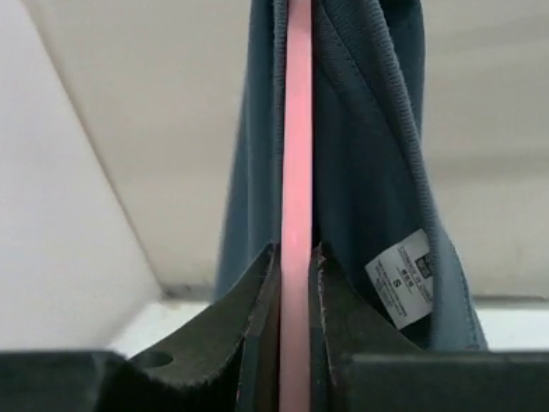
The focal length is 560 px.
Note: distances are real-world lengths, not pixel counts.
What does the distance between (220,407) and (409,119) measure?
0.347 feet

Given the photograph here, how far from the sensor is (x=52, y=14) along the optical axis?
0.835 m

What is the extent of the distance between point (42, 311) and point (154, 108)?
0.337 m

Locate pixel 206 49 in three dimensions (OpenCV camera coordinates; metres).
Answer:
(-0.092, -0.212, 0.754)

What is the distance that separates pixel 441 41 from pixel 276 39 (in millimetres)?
522

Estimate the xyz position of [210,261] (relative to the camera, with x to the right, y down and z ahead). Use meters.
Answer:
(-0.104, 0.091, 0.935)

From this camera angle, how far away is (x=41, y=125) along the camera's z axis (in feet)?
2.769

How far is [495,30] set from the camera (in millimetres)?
585

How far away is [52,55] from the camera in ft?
2.854

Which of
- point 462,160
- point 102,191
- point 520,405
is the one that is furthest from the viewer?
point 102,191

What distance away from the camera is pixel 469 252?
0.720m

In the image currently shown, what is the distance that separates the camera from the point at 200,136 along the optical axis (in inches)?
32.46

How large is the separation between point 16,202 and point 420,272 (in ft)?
2.520

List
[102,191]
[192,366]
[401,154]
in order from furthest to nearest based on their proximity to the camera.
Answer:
1. [102,191]
2. [401,154]
3. [192,366]

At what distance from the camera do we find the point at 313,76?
16.0 centimetres

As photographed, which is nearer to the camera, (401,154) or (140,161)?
(401,154)

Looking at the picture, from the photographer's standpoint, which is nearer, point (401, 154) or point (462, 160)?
point (401, 154)

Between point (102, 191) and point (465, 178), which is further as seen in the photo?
point (102, 191)

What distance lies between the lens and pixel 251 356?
0.084 meters

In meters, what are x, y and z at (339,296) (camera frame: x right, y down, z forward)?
(0.013, 0.017, 0.106)

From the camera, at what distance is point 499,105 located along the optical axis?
621 mm

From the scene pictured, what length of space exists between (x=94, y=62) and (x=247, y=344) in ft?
2.748

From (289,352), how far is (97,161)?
869mm
